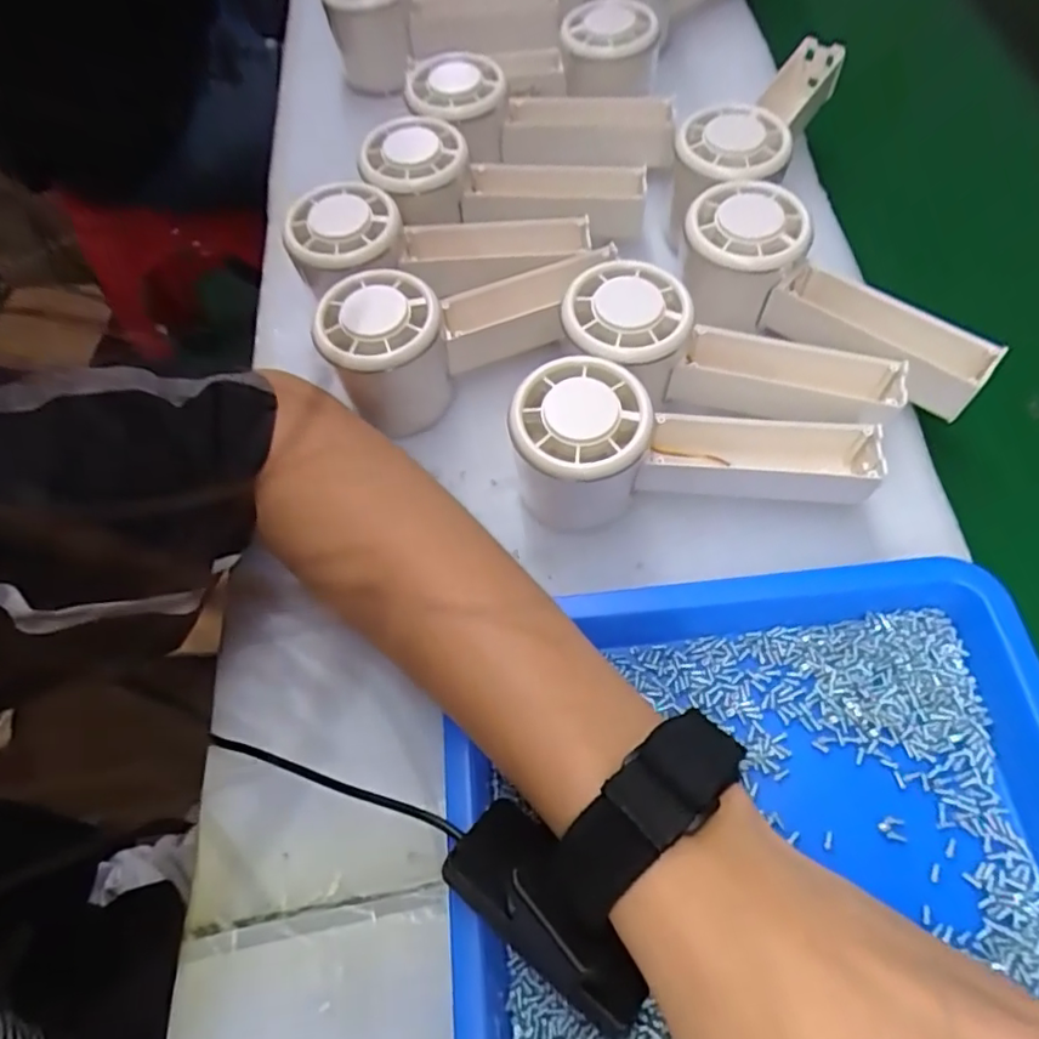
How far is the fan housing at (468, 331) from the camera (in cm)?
33.3
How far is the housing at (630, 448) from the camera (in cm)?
30.4
